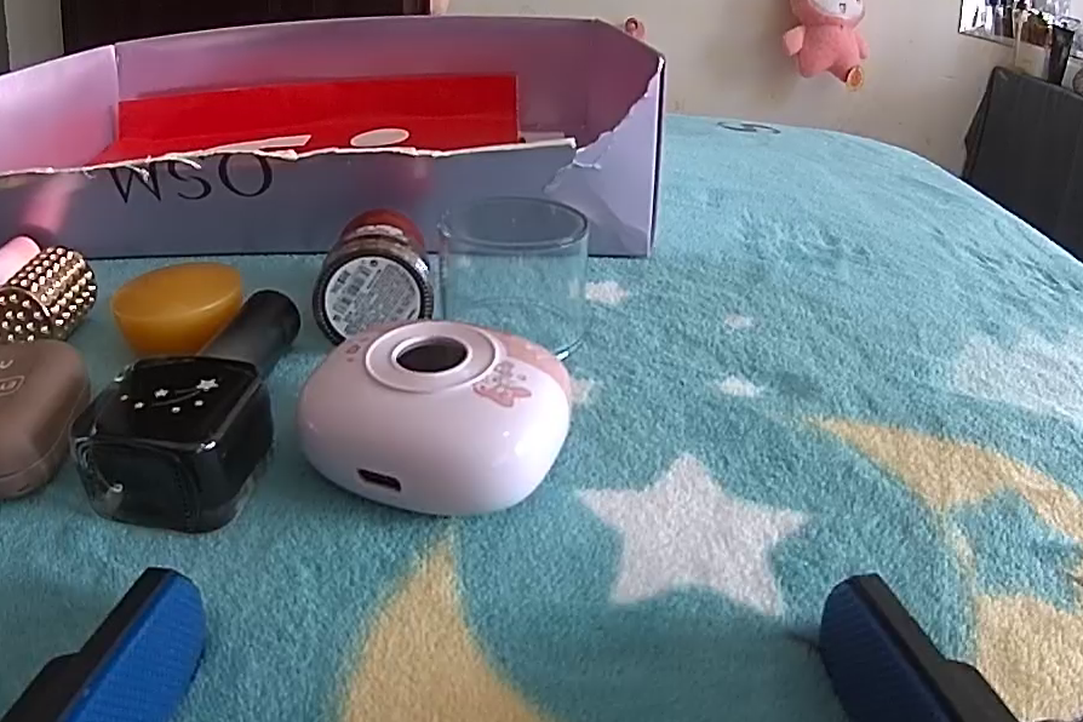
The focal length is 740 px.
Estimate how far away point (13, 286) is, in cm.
18.3
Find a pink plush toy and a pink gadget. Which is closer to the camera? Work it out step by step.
Pink plush toy: pixel (827, 16), depth ≈ 113.9 cm
Pink gadget: pixel (436, 424), depth ≈ 12.7 cm
Compare the depths: 12.7 < 113.9
Closer to the camera: pink gadget
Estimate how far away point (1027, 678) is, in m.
0.096
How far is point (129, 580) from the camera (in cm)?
11.7
